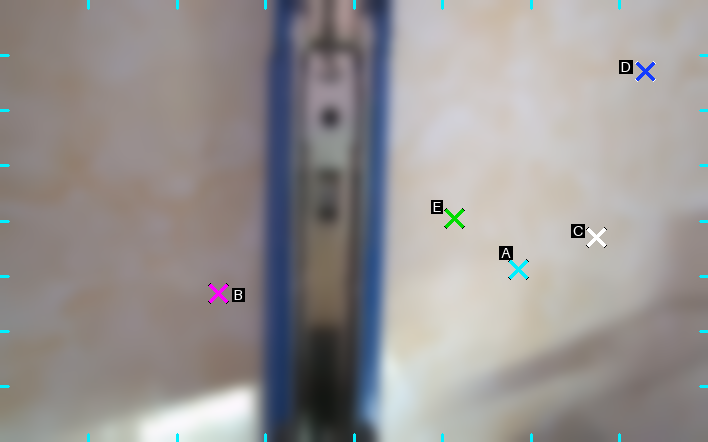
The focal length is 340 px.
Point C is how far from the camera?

Around 157 millimeters

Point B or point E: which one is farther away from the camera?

Point E

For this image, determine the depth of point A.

Around 142 millimeters

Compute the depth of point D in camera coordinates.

Around 154 millimeters

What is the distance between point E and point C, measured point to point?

Around 75 millimeters

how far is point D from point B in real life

Around 183 millimeters

